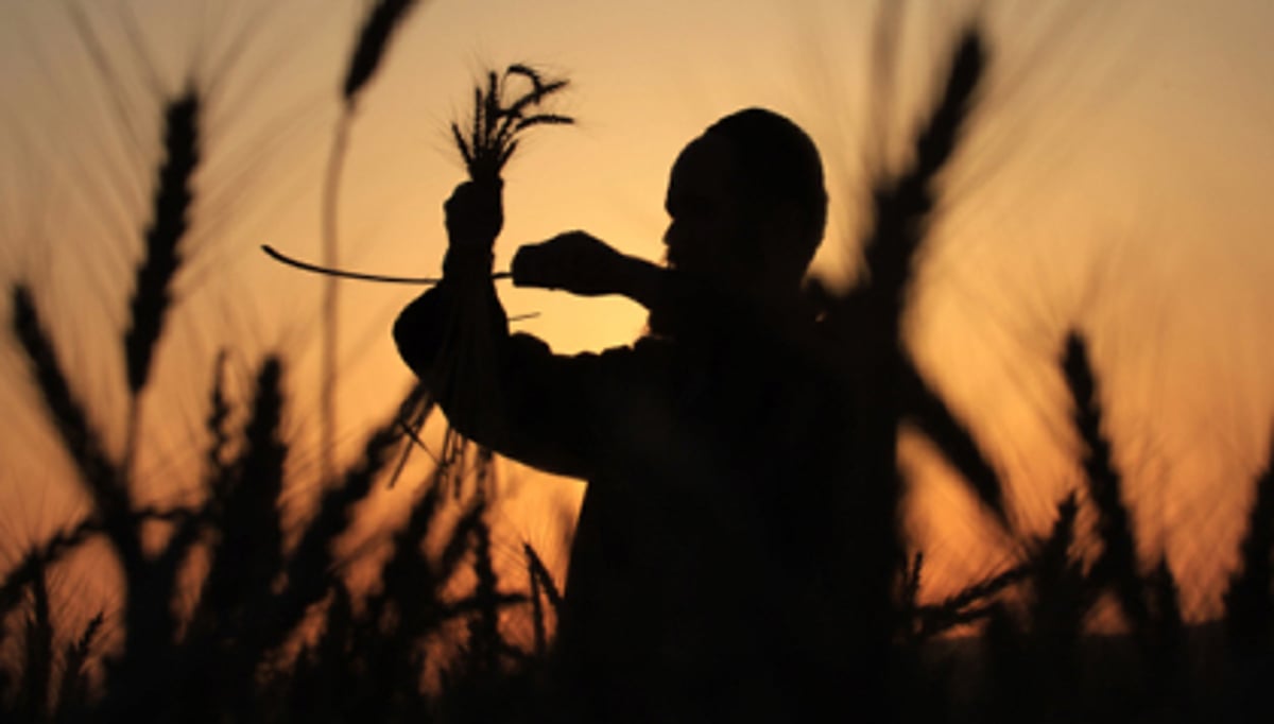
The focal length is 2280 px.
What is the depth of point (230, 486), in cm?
60.4
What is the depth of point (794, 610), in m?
0.50
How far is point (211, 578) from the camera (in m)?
0.59
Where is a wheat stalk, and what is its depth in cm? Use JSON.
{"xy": [161, 236], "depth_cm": 70.4}
